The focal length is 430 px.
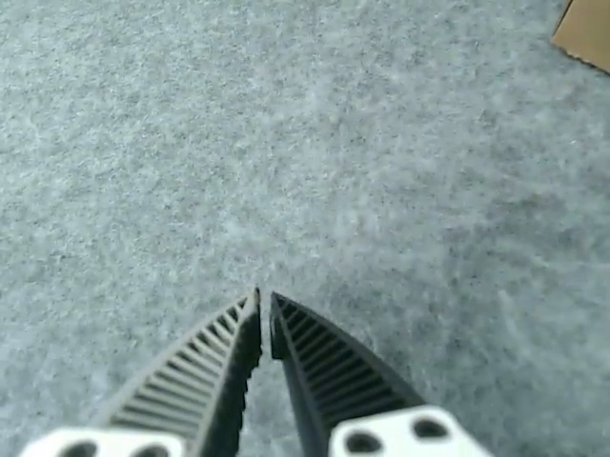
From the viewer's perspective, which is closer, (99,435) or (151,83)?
(99,435)

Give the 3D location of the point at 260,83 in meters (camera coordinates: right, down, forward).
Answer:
(-0.023, -0.076, 0.221)

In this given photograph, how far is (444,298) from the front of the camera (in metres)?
0.17

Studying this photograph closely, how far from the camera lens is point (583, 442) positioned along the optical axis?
5.99 inches

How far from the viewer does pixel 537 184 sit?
18.6 cm

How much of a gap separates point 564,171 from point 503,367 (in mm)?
88

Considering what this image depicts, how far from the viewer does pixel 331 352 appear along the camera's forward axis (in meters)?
0.10

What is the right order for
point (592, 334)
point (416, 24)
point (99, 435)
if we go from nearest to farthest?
1. point (99, 435)
2. point (592, 334)
3. point (416, 24)

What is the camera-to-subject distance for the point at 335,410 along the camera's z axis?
8.4 cm

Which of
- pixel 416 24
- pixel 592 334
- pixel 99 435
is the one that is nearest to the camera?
pixel 99 435

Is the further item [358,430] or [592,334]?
[592,334]

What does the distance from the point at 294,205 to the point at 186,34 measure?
0.12m

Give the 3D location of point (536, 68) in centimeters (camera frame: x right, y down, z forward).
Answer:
(10.9, -7.8, 20.4)

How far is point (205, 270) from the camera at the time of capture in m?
0.19

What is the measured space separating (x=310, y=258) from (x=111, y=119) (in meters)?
0.13

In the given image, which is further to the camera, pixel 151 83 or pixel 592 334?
pixel 151 83

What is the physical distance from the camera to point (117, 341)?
189 mm

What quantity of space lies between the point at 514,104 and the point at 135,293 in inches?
7.63

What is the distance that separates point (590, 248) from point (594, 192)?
0.03 metres

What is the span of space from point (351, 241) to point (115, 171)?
0.12 m

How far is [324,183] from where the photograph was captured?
198mm

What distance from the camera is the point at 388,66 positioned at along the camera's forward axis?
0.702 feet

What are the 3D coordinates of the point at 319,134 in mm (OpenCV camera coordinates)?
(7, -47, 206)
